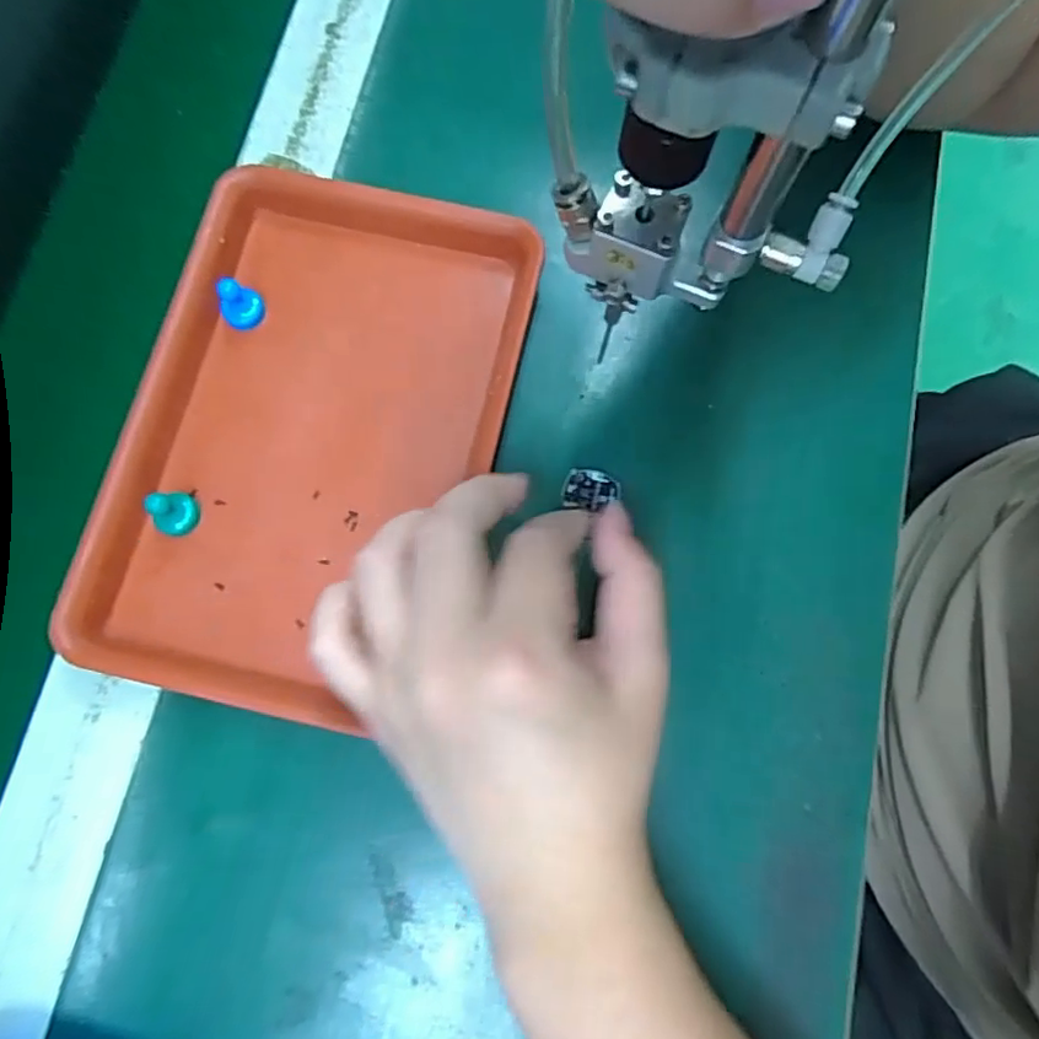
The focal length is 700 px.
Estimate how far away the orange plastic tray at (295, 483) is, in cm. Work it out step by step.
Edges: (399, 191), (208, 699)
Actual size ~ 24.0 cm
Size in pixels = sqrt((399 - 208)**2 + (699 - 191)**2) = 543 px
Depth = focal length * actual size / size in pixels = 700 * 24.0 / 543 = 30.9 cm
